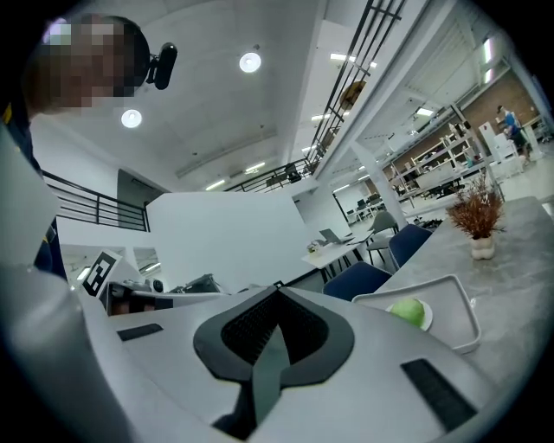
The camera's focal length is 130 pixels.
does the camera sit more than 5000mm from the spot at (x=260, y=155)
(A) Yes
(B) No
A
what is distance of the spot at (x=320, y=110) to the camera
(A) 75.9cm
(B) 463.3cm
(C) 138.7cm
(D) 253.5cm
B
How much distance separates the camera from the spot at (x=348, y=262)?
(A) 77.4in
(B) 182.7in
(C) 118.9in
A
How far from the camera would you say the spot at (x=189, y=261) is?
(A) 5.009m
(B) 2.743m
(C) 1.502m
B
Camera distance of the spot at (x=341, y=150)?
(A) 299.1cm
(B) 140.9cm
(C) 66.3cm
A
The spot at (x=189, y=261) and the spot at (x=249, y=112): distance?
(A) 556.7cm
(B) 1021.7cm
A
